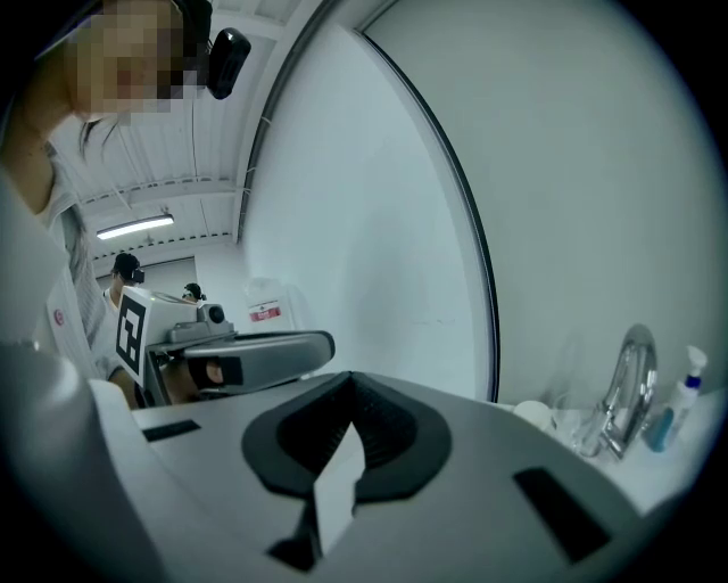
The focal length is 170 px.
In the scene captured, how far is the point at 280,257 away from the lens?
1124 millimetres

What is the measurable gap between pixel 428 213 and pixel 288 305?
993 millimetres

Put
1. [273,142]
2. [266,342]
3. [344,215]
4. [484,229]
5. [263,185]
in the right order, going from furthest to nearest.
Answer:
[263,185]
[273,142]
[344,215]
[484,229]
[266,342]

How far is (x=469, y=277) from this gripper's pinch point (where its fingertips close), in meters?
0.314

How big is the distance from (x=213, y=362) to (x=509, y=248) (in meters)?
0.542

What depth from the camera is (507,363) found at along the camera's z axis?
35.4 centimetres

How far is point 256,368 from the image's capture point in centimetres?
10.0

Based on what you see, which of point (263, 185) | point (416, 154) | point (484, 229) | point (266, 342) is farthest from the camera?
point (263, 185)

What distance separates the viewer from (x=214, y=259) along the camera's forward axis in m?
2.761

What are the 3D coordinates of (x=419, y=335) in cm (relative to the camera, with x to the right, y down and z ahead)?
(14.5, 11.2, 40.3)

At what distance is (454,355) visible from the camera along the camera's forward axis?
336 millimetres

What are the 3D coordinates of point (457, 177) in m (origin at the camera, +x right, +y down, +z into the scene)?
(0.265, -0.306, 0.380)

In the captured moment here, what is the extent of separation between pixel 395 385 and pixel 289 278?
107.0 cm

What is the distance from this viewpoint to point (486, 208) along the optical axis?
0.353 metres

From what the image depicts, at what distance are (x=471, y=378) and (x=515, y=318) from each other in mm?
192

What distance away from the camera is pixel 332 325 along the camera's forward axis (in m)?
0.719

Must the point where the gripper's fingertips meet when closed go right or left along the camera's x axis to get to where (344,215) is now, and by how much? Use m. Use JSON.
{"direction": "left", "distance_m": 0.046}

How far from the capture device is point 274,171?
3.345 feet

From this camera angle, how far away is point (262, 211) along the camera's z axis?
1375 millimetres

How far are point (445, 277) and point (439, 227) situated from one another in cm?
10.3

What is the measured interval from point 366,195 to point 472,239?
305mm

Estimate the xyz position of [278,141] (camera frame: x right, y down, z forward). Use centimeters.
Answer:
(-58.7, -106.0, 93.1)

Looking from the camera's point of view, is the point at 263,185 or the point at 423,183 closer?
the point at 423,183

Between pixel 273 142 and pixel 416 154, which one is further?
pixel 273 142

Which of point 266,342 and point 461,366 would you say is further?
point 461,366

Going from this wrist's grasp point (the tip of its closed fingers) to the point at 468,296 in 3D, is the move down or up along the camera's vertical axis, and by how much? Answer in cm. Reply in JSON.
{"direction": "up", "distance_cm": 4.0}

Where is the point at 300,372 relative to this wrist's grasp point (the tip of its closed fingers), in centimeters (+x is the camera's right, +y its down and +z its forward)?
(-3.5, 0.6, 0.5)
